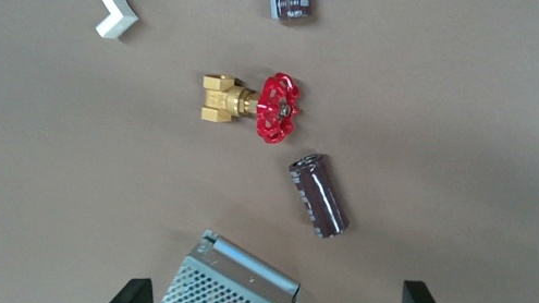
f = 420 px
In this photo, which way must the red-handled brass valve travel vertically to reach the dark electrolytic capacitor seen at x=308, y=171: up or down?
down
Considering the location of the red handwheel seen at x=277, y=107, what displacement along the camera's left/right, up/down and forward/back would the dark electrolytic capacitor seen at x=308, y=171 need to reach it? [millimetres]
23 to the left; 47 up; 24 back
